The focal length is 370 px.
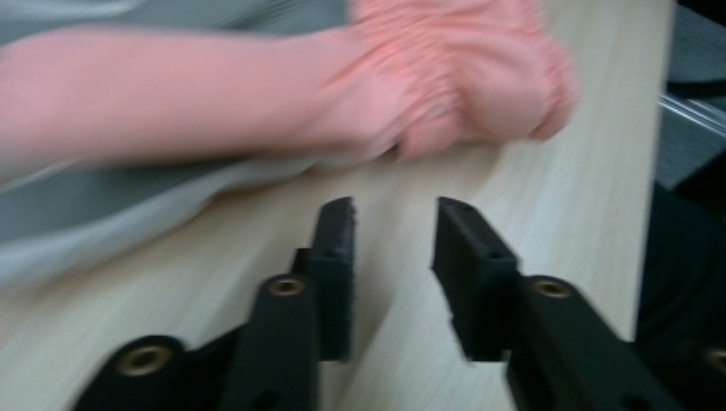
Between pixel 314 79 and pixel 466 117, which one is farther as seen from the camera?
pixel 466 117

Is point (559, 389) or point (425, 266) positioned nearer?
point (559, 389)

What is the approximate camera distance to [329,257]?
7.5 centimetres

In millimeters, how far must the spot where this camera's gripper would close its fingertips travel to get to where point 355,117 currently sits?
37

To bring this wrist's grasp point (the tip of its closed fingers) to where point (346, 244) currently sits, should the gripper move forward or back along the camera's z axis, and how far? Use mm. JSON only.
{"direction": "back", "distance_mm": 31}

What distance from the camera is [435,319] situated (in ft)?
0.427

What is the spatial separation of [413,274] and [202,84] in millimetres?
91

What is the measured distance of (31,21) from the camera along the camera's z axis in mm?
141

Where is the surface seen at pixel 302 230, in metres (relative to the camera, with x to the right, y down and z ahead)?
(-0.022, 0.009, 0.135)

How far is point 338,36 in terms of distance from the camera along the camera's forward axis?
4.70 inches

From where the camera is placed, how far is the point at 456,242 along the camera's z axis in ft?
0.285

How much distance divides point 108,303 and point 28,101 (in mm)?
65

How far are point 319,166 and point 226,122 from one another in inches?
1.94

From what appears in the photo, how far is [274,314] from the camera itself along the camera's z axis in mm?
63

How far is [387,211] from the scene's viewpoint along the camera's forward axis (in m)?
0.143

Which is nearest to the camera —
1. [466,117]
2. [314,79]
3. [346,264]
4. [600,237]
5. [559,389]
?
[559,389]

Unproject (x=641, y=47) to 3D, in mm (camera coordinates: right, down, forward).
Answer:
(154, -88, 204)

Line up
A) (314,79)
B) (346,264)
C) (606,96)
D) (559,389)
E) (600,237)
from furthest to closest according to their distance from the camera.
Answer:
(606,96), (600,237), (314,79), (346,264), (559,389)

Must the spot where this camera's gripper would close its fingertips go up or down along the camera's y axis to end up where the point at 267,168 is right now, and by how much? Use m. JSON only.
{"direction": "up", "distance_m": 0.020}

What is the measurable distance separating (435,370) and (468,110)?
0.089 m

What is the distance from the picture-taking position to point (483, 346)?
7.8 centimetres

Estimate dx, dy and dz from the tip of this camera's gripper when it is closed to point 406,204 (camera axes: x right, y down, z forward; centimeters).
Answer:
(0.7, -0.8, 3.1)

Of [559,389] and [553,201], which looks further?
[553,201]

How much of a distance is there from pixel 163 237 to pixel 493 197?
12.5 centimetres

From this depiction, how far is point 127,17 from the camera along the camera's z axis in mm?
145

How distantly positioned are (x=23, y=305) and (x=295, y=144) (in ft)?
0.316

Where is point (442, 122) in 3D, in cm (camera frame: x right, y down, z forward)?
(2.8, -2.9, 12.9)
